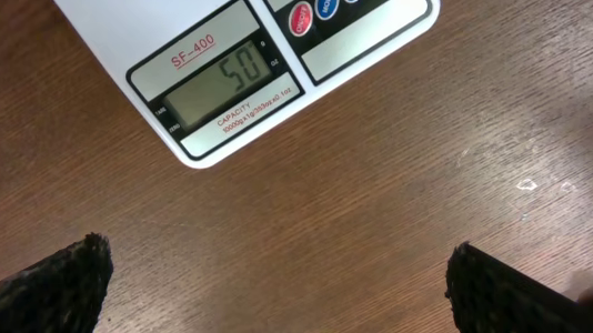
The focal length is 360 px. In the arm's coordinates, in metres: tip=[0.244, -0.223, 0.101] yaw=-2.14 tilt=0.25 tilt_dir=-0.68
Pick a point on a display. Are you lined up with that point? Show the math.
Display: pixel (239, 71)
Spot straight below the gripper: (278, 153)
Gap right in the picture ~ -0.020 m
Gap up in the picture ~ 0.046 m
Picture right, in the arm's axes = (cos(yaw), sin(yaw)) = (cos(-2.14), sin(-2.14)) = (-0.539, -0.842)
Picture up, in the arm's axes = (-sin(yaw), cos(yaw)) = (0.842, -0.539)
Move = gap right * picture right + gap up * picture up = -0.020 * (-0.539, -0.842) + 0.046 * (0.842, -0.539) = (0.050, -0.008) m
Goal = tip + move = (0.244, -0.223) + (0.050, -0.008) = (0.294, -0.231) m
Distance to move = sqrt(0.050**2 + (-0.008)**2) = 0.051 m
Lined up (within 0.02 m)? 0.051 >= 0.02, so no
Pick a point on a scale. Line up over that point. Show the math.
Scale: pixel (230, 22)
Spot straight below the gripper: (278, 153)
Gap right in the picture ~ -0.023 m
Gap up in the picture ~ 0.068 m
Picture right, in the arm's axes = (cos(yaw), sin(yaw)) = (cos(-2.14), sin(-2.14)) = (-0.539, -0.842)
Picture up, in the arm's axes = (-sin(yaw), cos(yaw)) = (0.842, -0.539)
Move = gap right * picture right + gap up * picture up = -0.023 * (-0.539, -0.842) + 0.068 * (0.842, -0.539) = (0.070, -0.017) m
Goal = tip + move = (0.244, -0.223) + (0.070, -0.017) = (0.314, -0.240) m
Distance to move = sqrt(0.070**2 + (-0.017)**2) = 0.072 m
Lined up before the move (within 0.02 m)? 0.072 >= 0.02, so no
